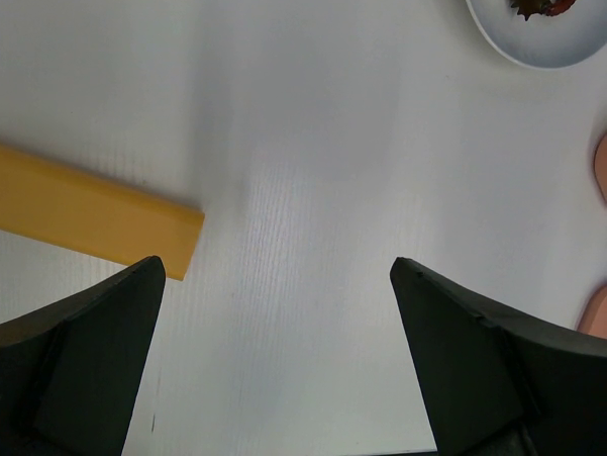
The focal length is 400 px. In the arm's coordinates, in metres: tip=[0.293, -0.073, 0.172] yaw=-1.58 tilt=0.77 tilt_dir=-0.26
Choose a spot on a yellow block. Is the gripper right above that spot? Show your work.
Yellow block: at (15, 192)
Spot straight below the gripper: (232, 215)
Gap right in the image ≈ -0.141 m
Gap up in the image ≈ 0.019 m
Image right, in the arm's axes = (cos(yaw), sin(yaw)) = (cos(-1.58), sin(-1.58)) = (-0.009, -1.000)
Image up, in the arm's axes = (-sin(yaw), cos(yaw)) = (1.000, -0.009)
Move = gap right · image right + gap up · image up = -0.141 · (-0.009, -1.000) + 0.019 · (1.000, -0.009) = (0.020, 0.141) m
New position = tip + move = (0.293, -0.073) + (0.020, 0.141) = (0.313, 0.068) m
Length of the move = √(0.020² + 0.141²) = 0.142 m
Lined up (within 0.02 m)? 0.142 ≥ 0.02, so no
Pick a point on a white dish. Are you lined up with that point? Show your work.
White dish: at (542, 41)
Spot straight below the gripper: (232, 215)
Gap right in the image ≈ 0.260 m
Gap up in the image ≈ 0.146 m
Image right, in the arm's axes = (cos(yaw), sin(yaw)) = (cos(-1.58), sin(-1.58)) = (-0.009, -1.000)
Image up, in the arm's axes = (-sin(yaw), cos(yaw)) = (1.000, -0.009)
Move = gap right · image right + gap up · image up = 0.260 · (-0.009, -1.000) + 0.146 · (1.000, -0.009) = (0.144, -0.261) m
New position = tip + move = (0.293, -0.073) + (0.144, -0.261) = (0.437, -0.334) m
Length of the move = √(0.144² + (-0.261)²) = 0.298 m
Lined up (within 0.02 m)? 0.298 ≥ 0.02, so no
